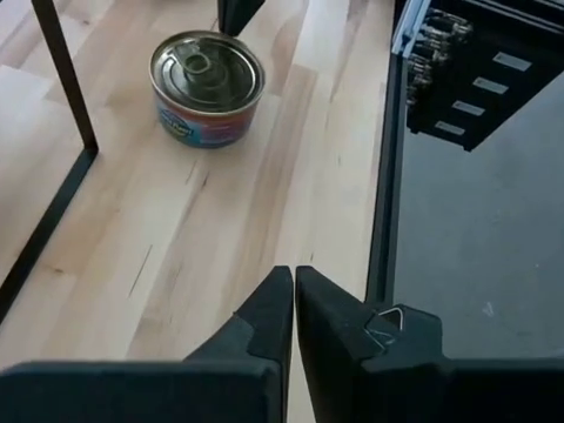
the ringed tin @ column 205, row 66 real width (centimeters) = 8
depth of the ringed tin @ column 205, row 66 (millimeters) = 277
